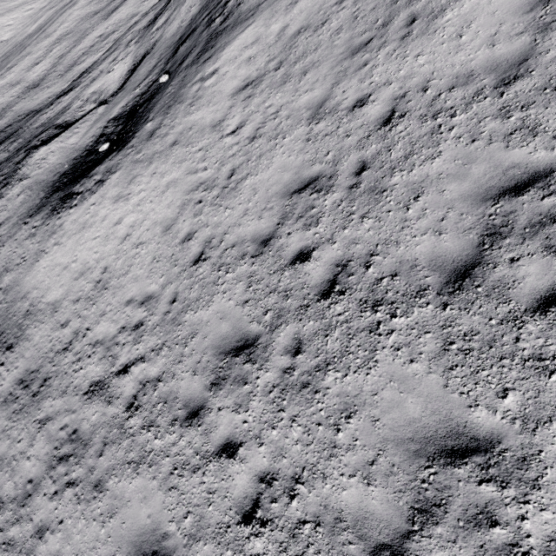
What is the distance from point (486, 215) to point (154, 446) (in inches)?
319

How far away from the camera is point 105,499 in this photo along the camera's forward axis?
20.8ft

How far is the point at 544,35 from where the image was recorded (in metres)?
5.07

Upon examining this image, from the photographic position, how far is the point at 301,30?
9.28m

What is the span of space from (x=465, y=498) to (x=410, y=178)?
5.15 m

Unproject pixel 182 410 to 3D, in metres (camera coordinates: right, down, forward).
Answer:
(-2.15, 2.99, 6.28)

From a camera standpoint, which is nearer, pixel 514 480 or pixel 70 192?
pixel 514 480

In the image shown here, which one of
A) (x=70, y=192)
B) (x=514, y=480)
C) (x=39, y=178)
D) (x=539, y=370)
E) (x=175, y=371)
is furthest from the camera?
(x=39, y=178)

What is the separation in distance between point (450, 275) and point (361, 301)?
1473 millimetres

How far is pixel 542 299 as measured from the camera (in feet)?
12.6

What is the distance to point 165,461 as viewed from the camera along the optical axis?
602 centimetres

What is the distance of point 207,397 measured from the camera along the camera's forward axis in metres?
6.08

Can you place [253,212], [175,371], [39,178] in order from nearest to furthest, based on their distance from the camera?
[175,371] → [253,212] → [39,178]

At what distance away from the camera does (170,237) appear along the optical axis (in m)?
8.95

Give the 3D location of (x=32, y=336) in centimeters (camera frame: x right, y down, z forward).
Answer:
(-946, 226, 1071)

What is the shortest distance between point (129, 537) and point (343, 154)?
31.1 feet

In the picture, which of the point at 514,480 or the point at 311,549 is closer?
the point at 514,480

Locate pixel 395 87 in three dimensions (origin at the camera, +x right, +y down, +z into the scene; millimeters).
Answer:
(2728, -4418, 6441)

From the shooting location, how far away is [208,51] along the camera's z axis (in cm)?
1262

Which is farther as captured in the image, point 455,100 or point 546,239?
point 455,100

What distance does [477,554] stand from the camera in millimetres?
3344

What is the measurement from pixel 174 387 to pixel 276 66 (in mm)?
10384

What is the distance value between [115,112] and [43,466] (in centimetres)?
1896
